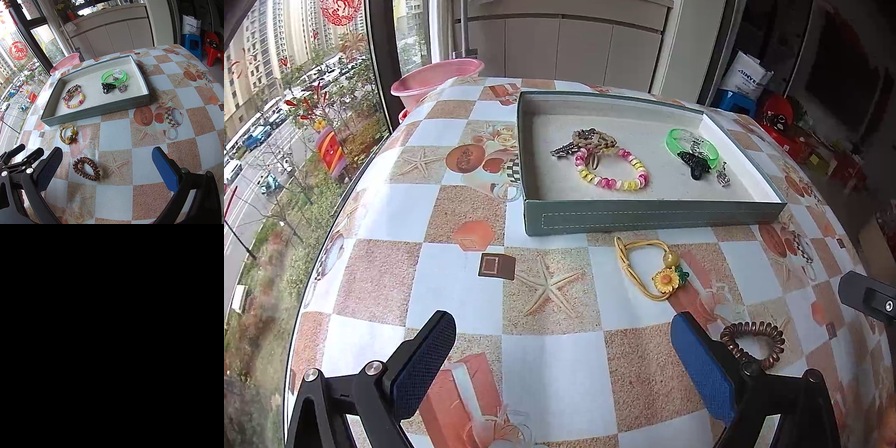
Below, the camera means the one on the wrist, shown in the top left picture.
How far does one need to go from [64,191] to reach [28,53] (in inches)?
51.01

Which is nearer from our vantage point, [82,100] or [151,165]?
[151,165]

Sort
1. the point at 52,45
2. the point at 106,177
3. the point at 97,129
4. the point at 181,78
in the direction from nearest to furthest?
the point at 106,177
the point at 97,129
the point at 181,78
the point at 52,45

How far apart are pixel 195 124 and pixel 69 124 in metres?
0.292

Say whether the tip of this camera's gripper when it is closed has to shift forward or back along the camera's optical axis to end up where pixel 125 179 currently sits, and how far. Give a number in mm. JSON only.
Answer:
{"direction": "forward", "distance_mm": 21}

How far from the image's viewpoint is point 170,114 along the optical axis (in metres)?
0.194

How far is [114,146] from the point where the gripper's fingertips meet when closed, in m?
0.068

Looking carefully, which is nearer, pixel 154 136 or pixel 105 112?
pixel 154 136

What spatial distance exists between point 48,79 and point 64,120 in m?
1.156

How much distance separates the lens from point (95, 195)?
14.0 centimetres

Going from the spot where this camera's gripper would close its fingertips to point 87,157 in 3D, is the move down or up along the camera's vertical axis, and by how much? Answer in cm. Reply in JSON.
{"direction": "down", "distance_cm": 4.0}

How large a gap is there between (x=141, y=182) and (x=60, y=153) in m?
0.130

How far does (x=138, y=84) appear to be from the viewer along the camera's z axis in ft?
0.887

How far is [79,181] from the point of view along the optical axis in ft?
0.530

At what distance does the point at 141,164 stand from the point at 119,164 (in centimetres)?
3.8

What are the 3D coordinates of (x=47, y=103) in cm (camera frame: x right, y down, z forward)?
(-20.4, -3.0, 29.4)

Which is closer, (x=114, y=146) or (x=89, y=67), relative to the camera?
(x=114, y=146)

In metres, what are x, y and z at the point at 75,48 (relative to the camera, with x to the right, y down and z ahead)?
(-0.487, -0.883, 1.218)

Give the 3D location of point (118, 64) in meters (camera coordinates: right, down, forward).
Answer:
(0.025, -0.169, 0.351)

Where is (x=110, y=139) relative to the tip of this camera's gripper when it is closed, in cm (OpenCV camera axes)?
(0.3, 1.1, 7.4)

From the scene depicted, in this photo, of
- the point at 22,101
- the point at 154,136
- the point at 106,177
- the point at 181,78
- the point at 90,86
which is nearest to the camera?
the point at 106,177

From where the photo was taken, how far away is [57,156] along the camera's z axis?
3.53 inches

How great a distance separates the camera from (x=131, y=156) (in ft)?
0.559

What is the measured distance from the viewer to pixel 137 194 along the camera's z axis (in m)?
0.127

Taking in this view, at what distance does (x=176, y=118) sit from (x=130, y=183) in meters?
0.150

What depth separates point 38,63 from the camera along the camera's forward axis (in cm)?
93.4

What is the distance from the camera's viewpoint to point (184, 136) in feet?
0.521
